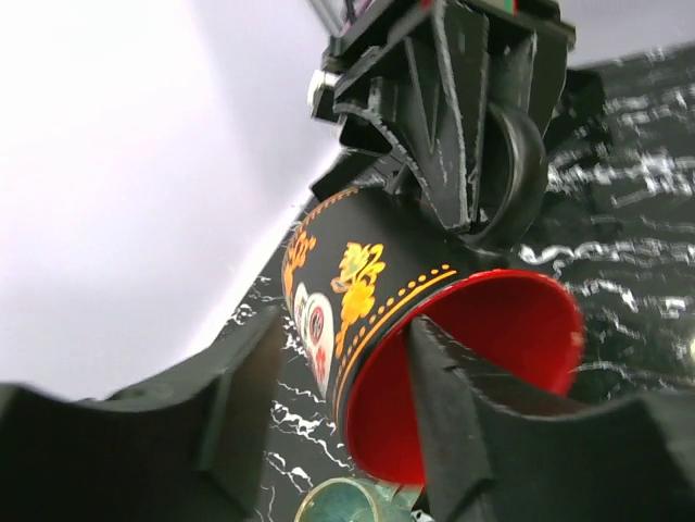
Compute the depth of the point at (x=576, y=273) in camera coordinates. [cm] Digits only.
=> 48.4
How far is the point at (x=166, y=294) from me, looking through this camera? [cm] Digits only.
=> 75.3
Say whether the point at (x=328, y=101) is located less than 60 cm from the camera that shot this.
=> Yes
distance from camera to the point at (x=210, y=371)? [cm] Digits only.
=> 8.8
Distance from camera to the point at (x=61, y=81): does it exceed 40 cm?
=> Yes
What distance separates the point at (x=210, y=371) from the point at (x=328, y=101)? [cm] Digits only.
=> 22.6
